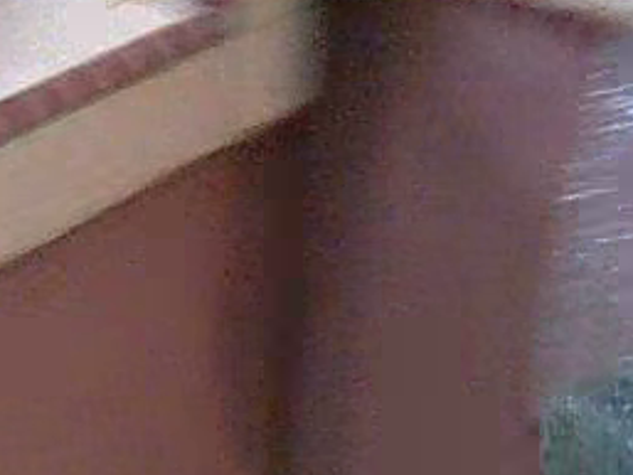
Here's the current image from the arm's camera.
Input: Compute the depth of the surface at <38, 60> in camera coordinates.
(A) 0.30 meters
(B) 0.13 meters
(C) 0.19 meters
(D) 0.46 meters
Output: D
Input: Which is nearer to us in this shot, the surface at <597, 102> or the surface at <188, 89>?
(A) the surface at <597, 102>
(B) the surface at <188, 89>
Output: A
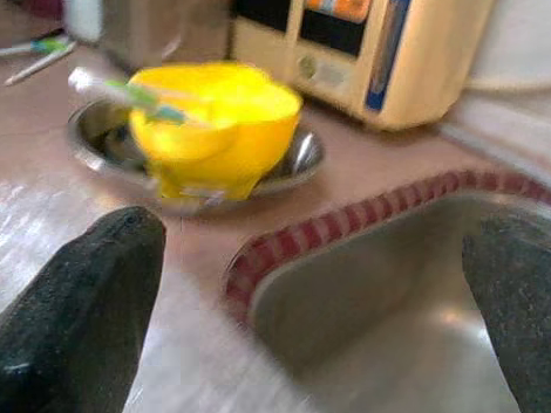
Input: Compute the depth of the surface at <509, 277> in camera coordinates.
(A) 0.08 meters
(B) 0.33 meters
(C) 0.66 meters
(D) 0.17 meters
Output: A
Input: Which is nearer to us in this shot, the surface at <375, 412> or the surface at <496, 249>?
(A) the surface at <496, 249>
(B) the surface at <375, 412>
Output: A
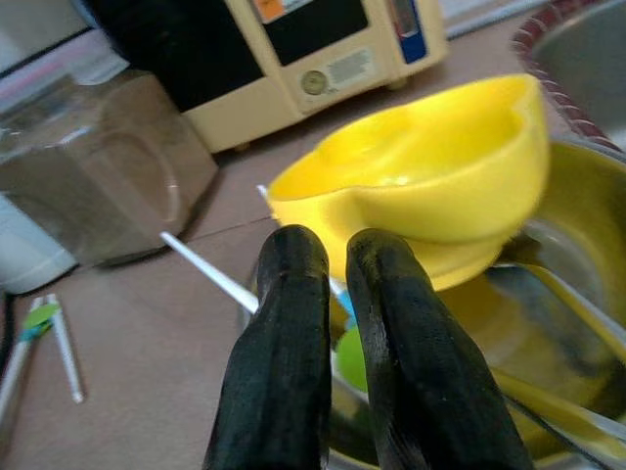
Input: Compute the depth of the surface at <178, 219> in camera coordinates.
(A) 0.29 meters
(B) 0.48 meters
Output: A
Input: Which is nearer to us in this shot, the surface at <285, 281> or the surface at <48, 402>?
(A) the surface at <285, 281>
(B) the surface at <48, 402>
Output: A
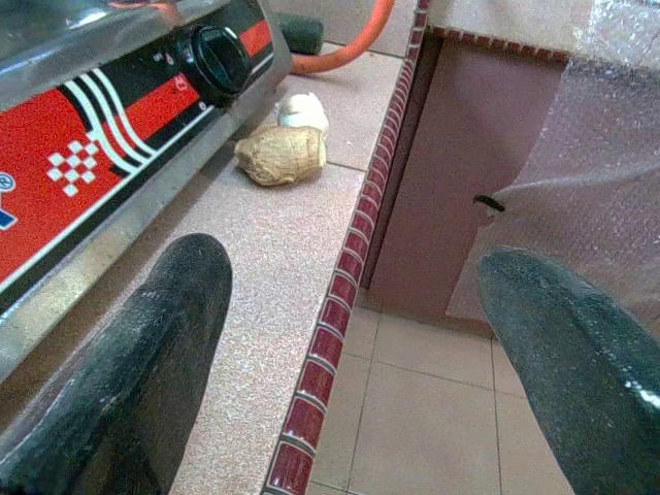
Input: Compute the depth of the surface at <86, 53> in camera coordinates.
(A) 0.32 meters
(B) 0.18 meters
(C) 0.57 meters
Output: B
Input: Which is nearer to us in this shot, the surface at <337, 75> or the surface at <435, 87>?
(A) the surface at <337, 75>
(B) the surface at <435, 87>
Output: A
